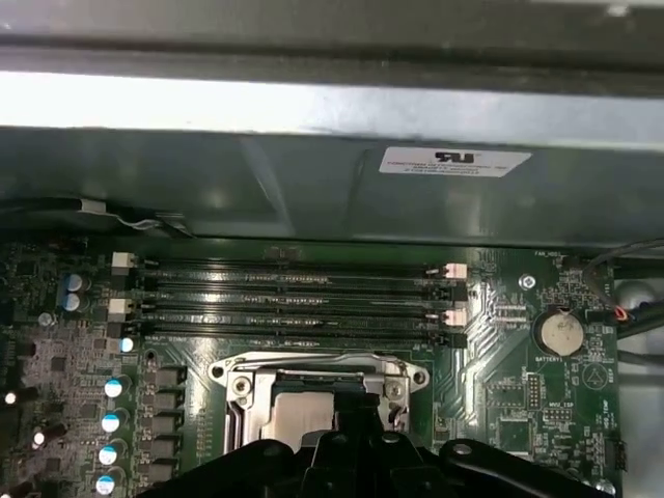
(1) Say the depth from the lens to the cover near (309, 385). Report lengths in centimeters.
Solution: 18.7 cm
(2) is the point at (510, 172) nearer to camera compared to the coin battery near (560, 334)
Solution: yep
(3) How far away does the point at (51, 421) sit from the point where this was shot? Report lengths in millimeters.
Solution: 187 mm
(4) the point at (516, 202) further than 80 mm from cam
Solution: yep
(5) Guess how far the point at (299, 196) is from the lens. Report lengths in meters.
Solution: 0.124 m
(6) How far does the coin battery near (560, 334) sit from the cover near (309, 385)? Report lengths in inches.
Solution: 4.7 in
